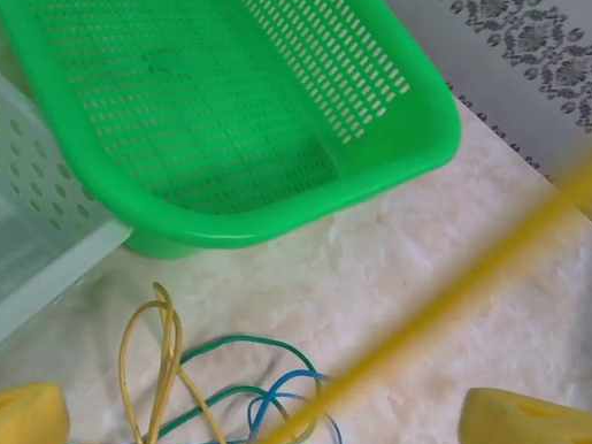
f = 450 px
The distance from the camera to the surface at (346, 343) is 30.2 cm.
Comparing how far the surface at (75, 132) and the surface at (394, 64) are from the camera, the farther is the surface at (394, 64).
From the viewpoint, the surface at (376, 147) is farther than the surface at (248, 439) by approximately 12.5 cm.
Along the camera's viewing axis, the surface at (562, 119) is 57.4 cm out.
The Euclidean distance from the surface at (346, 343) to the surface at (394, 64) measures 20.3 cm.
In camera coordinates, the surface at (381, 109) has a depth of 35.5 cm.
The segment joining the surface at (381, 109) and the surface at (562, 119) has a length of 34.0 cm.
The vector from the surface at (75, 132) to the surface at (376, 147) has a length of 24.3 cm.
